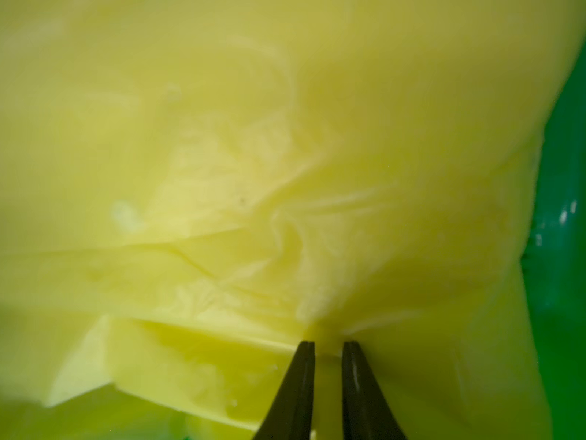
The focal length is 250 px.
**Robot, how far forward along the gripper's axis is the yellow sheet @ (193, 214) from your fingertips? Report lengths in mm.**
11 millimetres

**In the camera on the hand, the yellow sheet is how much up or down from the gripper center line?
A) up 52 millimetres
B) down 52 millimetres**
A)

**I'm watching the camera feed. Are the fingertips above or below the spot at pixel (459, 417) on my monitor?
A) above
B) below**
A)

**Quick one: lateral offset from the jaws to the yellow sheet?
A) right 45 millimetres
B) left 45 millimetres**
B)

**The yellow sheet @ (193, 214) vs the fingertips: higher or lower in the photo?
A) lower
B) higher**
B)

